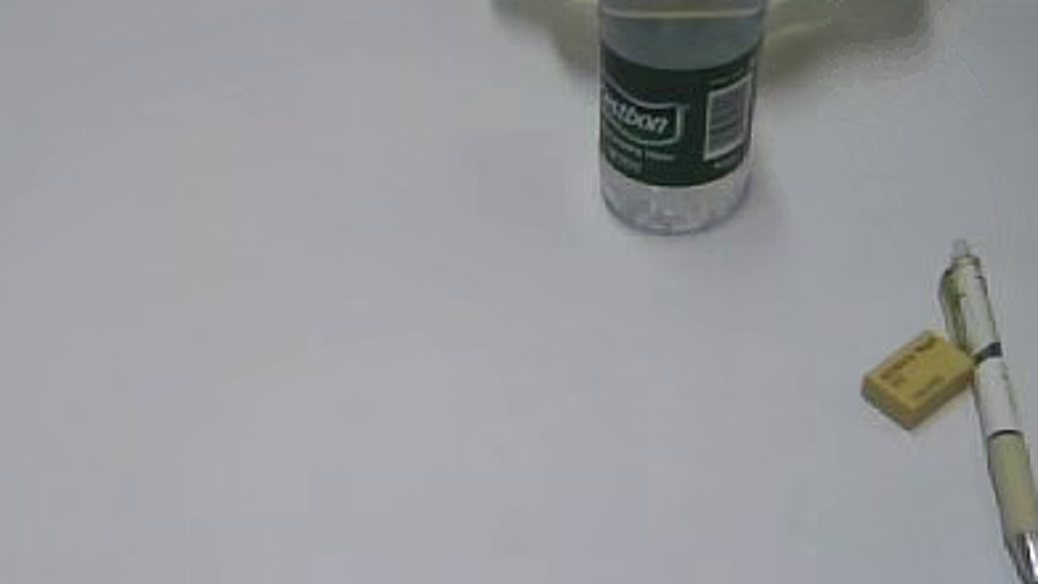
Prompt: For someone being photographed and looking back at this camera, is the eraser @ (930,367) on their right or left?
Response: Left

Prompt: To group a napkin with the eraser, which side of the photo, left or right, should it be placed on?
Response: Right

